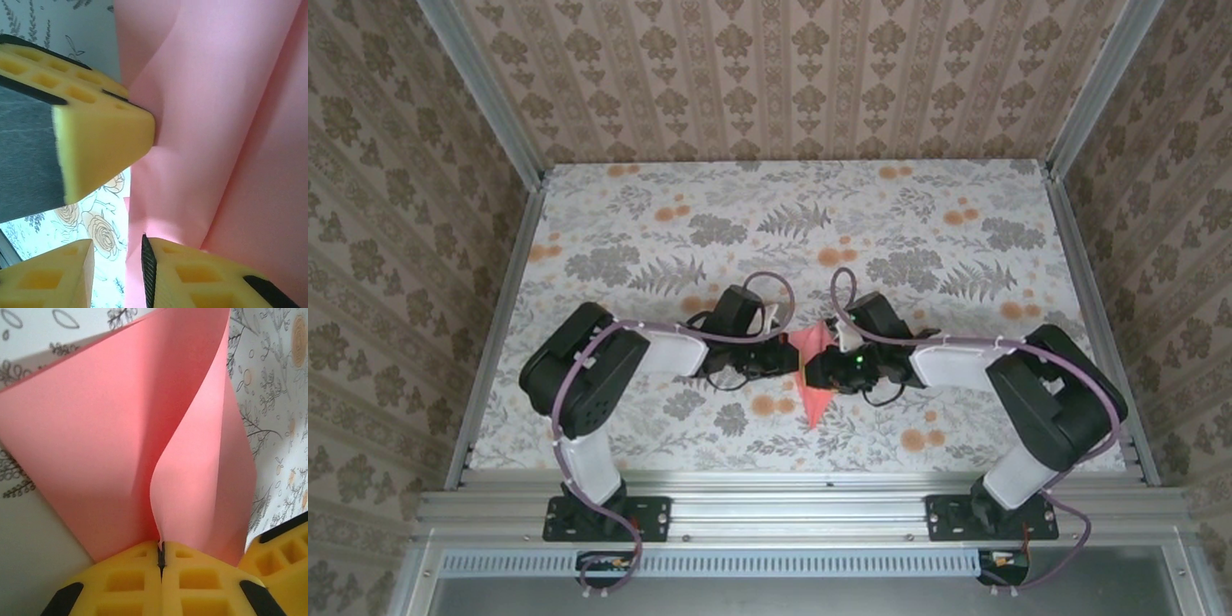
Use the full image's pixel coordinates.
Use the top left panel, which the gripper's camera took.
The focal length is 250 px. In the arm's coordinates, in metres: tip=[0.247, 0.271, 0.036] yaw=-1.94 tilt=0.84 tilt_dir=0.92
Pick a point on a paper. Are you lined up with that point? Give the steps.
Paper: pixel (230, 128)
Spot straight below the gripper: (159, 226)
Error right in the picture: about 0.028 m
Error up in the picture: about 0.045 m
Picture right, in the arm's axes = (cos(yaw), sin(yaw)) = (cos(-1.94), sin(-1.94)) = (-0.361, -0.933)
Picture up, in the arm's axes = (-sin(yaw), cos(yaw)) = (0.933, -0.361)
Move = error right * picture right + error up * picture up = 0.028 * (-0.361, -0.933) + 0.045 * (0.933, -0.361) = (0.032, -0.042) m
Goal = tip + move = (0.247, 0.271) + (0.032, -0.042) = (0.279, 0.229) m
Length of the move = sqrt(0.032^2 + (-0.042)^2) = 0.053 m
Lined up (within 0.02 m)? 0.053 >= 0.02, so no
